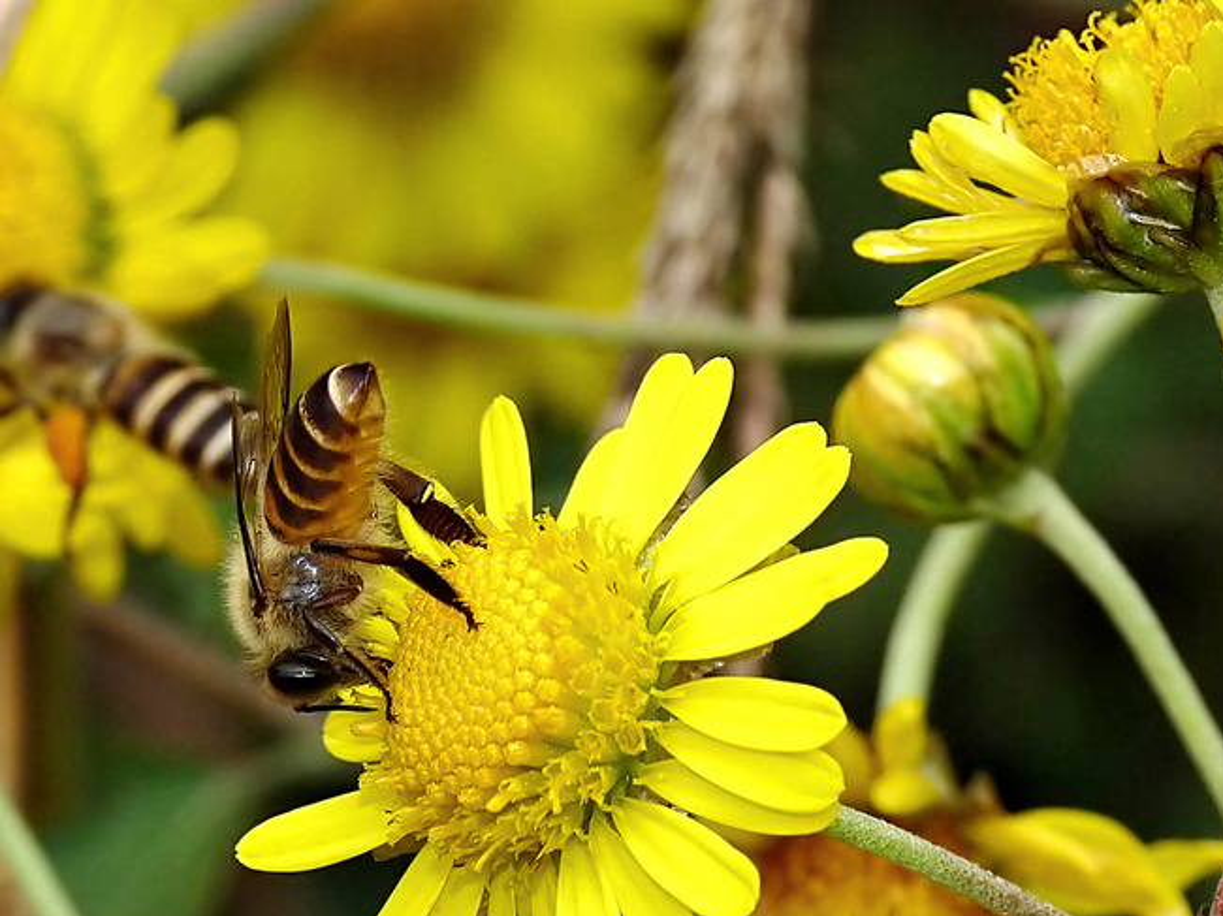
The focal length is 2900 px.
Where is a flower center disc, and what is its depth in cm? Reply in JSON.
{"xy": [518, 693], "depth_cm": 9.0}
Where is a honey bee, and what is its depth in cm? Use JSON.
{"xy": [322, 527], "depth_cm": 10.2}
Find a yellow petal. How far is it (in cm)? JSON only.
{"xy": [770, 600], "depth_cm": 8.7}
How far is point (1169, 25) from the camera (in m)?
0.087
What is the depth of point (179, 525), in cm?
12.3
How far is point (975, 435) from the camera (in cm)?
10.3
